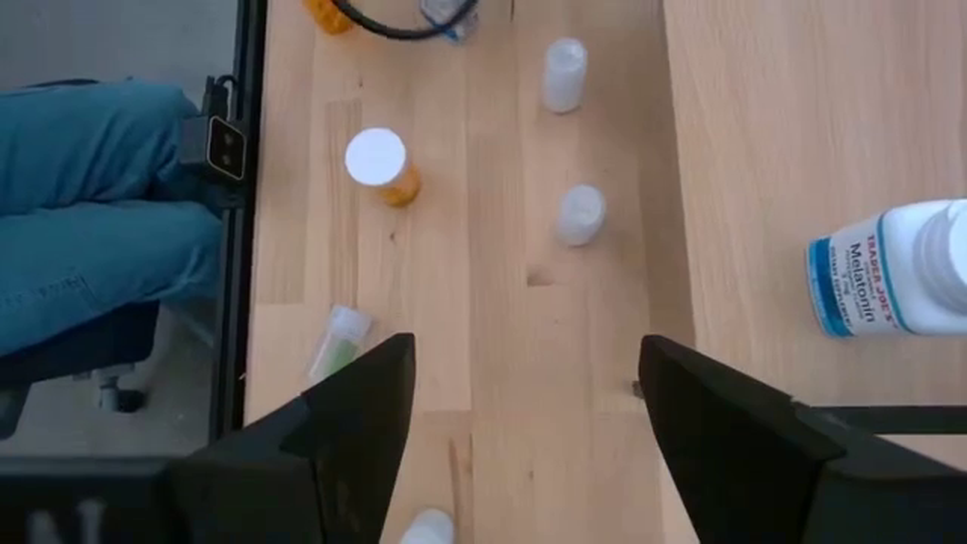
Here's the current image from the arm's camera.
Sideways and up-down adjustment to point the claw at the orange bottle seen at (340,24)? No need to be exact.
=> 0.14 meters to the left and 0.11 meters up
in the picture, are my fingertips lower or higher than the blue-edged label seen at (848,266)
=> Lower
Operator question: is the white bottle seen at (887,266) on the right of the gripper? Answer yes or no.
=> Yes
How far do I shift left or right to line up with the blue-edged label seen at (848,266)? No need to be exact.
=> 0.14 meters to the right
